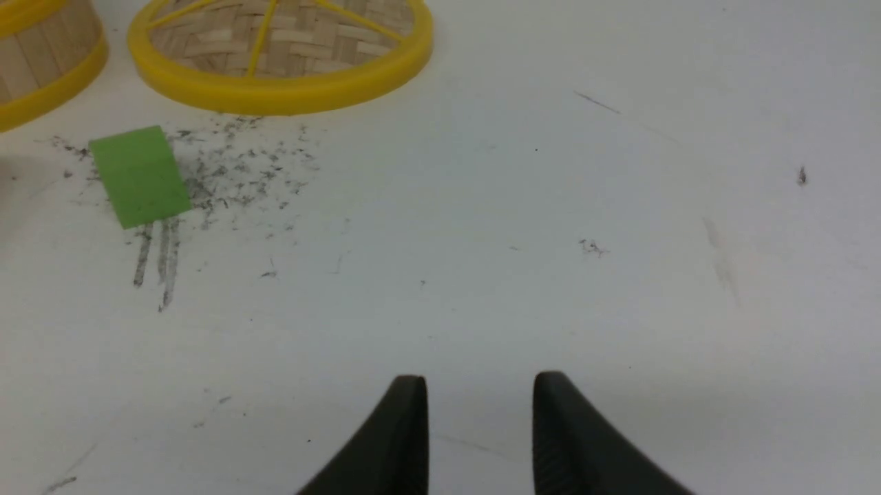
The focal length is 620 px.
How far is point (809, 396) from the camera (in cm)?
26.8
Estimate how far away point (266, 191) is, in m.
0.354
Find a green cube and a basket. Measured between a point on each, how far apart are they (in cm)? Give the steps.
Green cube: pixel (135, 163), depth ≈ 31.1 cm
Basket: pixel (255, 57), depth ≈ 42.3 cm
Gap in the image plane ≈ 9.2 cm
Depth gap = 42.3 − 31.1 = 11.2 cm
Distance = √(gap in the image plane² + depth gap²) = √(9.2² + 11.2²) = 14.5 cm
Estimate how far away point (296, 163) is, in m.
0.376
